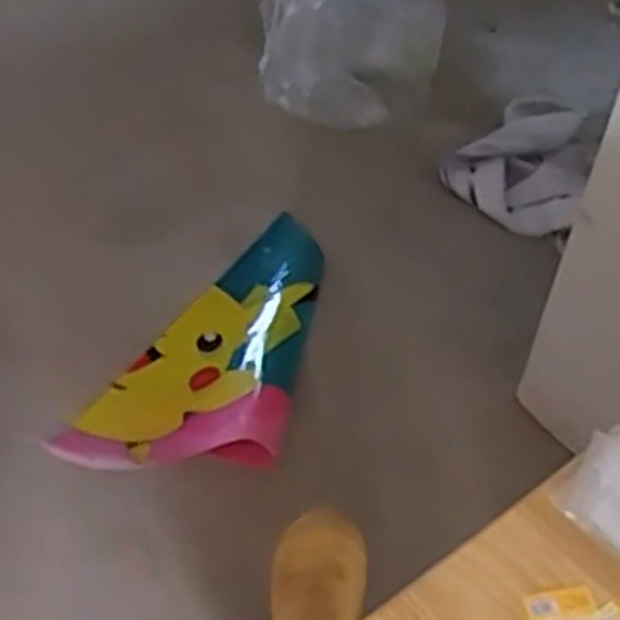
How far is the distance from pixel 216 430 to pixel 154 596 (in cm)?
20.6

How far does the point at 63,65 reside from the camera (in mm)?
1580

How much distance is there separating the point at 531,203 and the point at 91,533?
81.3cm

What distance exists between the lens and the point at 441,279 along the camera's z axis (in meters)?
1.372

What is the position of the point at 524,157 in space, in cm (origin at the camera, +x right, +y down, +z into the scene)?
(34.8, -24.8, 157.7)

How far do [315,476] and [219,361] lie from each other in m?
0.216

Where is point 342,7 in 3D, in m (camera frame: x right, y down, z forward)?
(0.050, -0.471, 1.517)

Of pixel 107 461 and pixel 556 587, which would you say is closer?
pixel 556 587

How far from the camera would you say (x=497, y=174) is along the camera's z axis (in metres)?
1.541

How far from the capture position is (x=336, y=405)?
1.191 m

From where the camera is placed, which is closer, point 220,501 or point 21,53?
point 220,501

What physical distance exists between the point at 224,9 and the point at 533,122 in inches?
22.86

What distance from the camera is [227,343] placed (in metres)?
1.306

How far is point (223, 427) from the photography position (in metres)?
1.207

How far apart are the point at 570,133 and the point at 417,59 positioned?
0.949 feet

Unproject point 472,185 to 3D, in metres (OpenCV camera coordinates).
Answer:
(0.256, -0.196, 1.533)

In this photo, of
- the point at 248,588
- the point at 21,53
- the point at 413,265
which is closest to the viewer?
the point at 248,588

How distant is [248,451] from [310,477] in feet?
0.263

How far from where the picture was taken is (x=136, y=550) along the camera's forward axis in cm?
113.4

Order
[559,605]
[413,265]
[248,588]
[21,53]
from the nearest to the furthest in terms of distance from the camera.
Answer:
[559,605], [248,588], [413,265], [21,53]

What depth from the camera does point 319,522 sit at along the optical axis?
1.027 meters

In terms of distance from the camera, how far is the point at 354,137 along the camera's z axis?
158.4 centimetres

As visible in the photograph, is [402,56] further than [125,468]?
Yes
